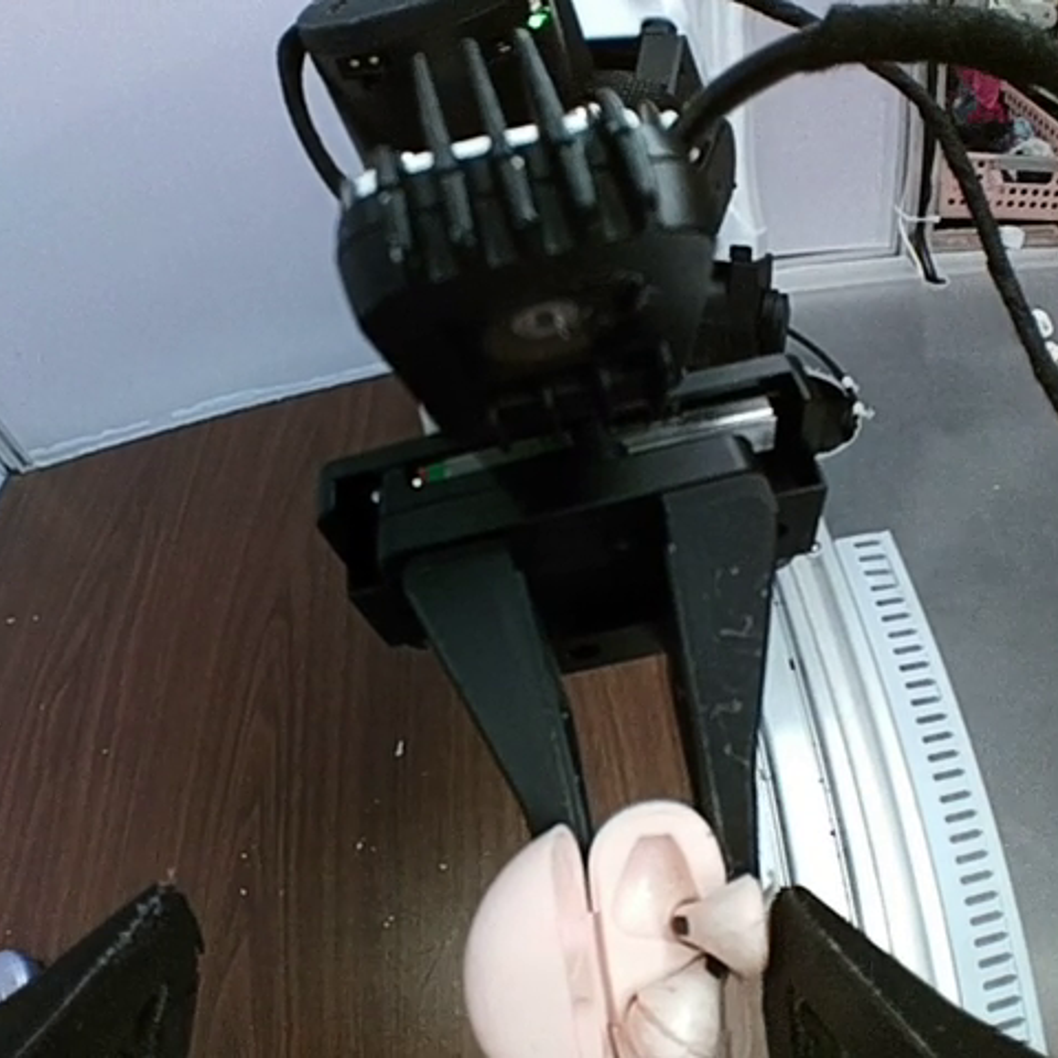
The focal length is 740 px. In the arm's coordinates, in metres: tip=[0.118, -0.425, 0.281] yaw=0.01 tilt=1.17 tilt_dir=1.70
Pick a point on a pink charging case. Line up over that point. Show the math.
Pink charging case: at (580, 970)
Spot straight below the gripper: (482, 938)
Gap right in the image ~ 0.013 m
Gap up in the image ~ -0.005 m
Image right, in the arm's axes = (cos(yaw), sin(yaw)) = (cos(0.01), sin(0.01)) = (1.000, 0.010)
Image up, in the arm's axes = (-sin(yaw), cos(yaw)) = (-0.010, 1.000)
Move = gap right * image right + gap up * image up = 0.013 * (1.000, 0.010) + (-0.005) * (-0.010, 1.000) = (0.013, -0.005) m
Goal = tip + move = (0.118, -0.425) + (0.013, -0.005) = (0.131, -0.430) m
Distance to move = sqrt(0.013**2 + (-0.005)**2) = 0.014 m
Already lined up (within 0.02 m)? 0.014 < 0.02, so yes
